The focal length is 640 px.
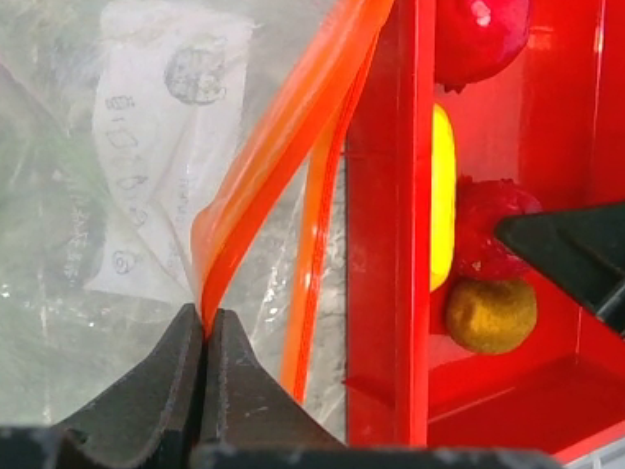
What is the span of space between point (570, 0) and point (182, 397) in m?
0.500

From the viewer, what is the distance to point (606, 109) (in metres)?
0.533

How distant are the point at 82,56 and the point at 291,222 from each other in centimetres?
14.9

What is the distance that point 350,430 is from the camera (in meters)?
0.425

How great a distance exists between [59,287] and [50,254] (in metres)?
0.017

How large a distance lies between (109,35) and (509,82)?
0.291 meters

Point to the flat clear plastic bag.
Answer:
[45,95]

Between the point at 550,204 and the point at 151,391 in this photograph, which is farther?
the point at 550,204

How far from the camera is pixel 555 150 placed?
0.516m

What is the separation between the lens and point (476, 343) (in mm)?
445

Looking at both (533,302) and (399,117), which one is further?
(533,302)

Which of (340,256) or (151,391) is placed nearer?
(151,391)

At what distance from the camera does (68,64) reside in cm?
29.2

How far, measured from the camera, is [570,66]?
512 mm

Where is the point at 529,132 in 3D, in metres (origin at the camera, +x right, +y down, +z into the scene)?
(0.158, -0.075, 0.494)

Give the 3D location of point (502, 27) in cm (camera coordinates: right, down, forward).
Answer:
(10.0, -11.0, 35.3)

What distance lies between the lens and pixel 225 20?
1.078 feet

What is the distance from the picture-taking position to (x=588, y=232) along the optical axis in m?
0.351
